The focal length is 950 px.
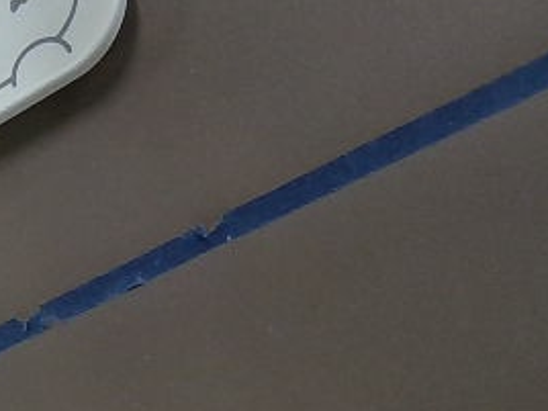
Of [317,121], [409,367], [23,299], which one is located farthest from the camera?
[23,299]

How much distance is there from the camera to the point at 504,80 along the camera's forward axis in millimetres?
310

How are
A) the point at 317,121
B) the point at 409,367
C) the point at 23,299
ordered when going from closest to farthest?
the point at 409,367 → the point at 317,121 → the point at 23,299

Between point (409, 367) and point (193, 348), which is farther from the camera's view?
point (193, 348)

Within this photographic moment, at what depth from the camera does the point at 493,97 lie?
311 millimetres

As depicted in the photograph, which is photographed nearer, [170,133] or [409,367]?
[409,367]

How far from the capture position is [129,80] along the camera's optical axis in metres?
0.351

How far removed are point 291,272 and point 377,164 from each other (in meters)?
0.045

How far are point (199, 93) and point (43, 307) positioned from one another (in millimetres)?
99

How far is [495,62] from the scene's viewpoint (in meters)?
0.312

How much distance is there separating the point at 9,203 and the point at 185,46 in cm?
9.1

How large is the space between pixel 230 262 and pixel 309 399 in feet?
0.178

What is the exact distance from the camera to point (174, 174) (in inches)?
13.39

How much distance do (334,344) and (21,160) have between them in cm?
14.2

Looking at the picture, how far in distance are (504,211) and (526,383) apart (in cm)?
5.3

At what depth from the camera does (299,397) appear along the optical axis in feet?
1.034

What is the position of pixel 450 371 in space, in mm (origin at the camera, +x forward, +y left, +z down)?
(302, -55, 52)

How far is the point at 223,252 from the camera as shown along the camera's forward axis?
0.330 meters

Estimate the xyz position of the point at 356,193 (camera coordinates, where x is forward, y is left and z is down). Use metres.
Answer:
(0.319, -0.027, -0.004)

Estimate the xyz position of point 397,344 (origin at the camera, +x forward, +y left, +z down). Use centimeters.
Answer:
(30.8, -3.9, 4.5)

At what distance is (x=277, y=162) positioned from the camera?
12.96 inches

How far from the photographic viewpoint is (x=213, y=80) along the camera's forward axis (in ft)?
1.118

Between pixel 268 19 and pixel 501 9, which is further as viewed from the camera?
pixel 268 19
